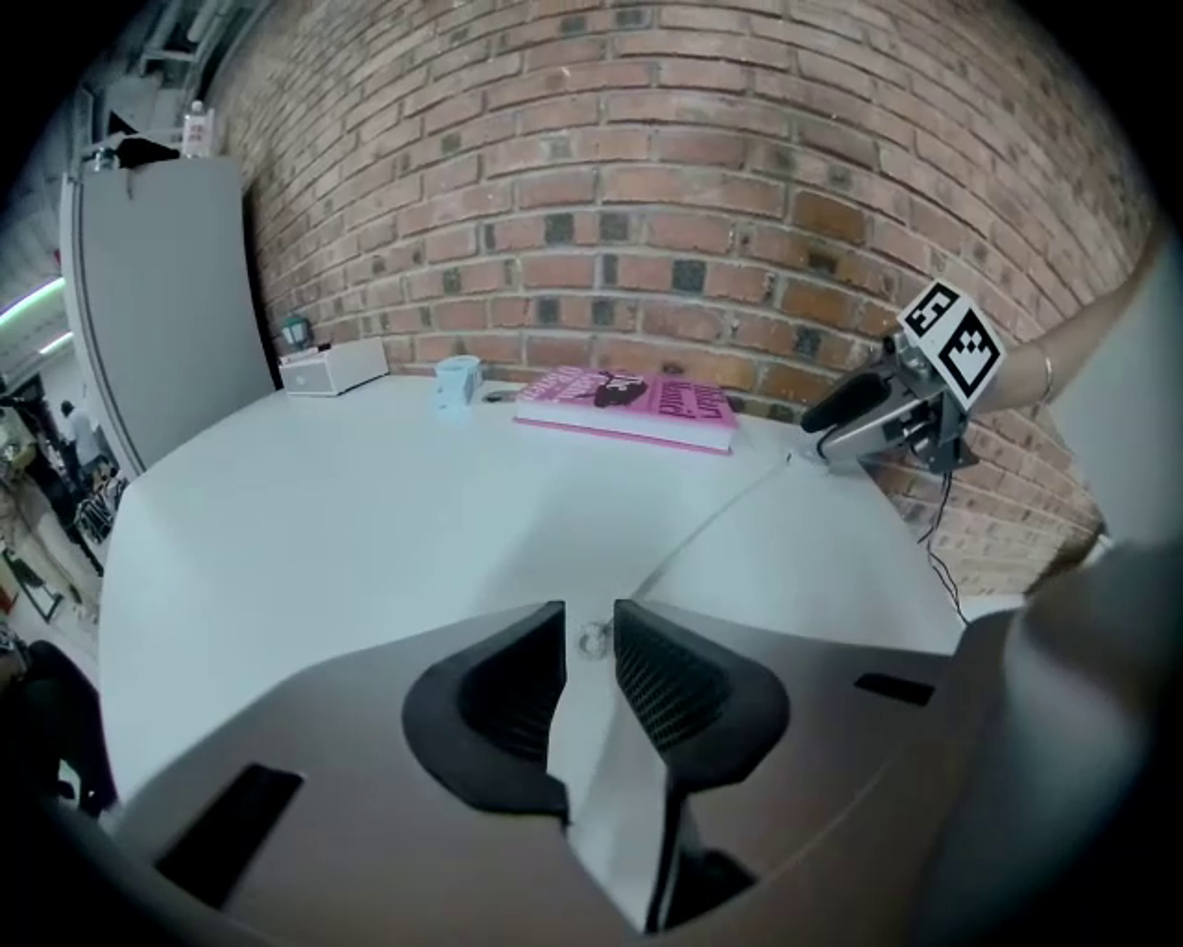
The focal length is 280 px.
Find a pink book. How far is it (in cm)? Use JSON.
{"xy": [662, 409], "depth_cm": 27.3}
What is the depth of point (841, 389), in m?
0.228
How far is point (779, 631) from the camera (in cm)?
11.9
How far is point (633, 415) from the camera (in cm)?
26.6
